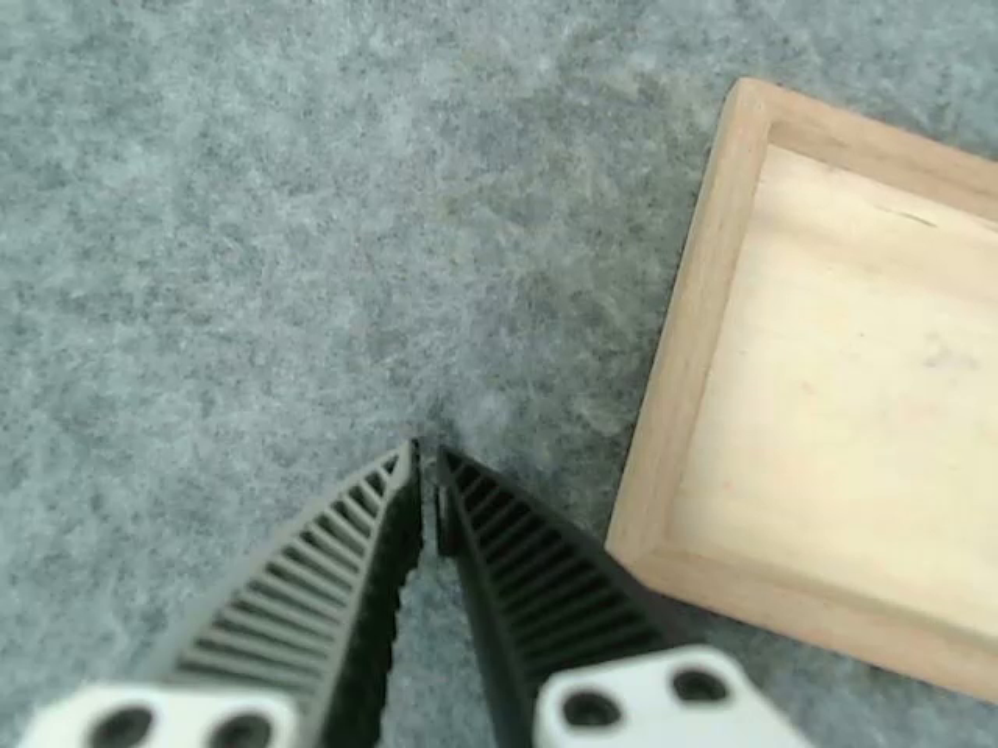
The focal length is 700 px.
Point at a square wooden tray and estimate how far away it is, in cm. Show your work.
Position in the image: (682, 352)
Edges: (796, 638), (932, 140)
Size in the image = sqrt((932 - 796)**2 + (638 - 140)**2) = 516 px
Real size ~ 12.3 cm
Distance from the camera = focal length * real size / size in the image = 700 * 12.3 / 516 = 16.7 cm
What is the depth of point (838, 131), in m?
0.171
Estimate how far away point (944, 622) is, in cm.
16.1
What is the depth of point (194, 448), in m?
0.160
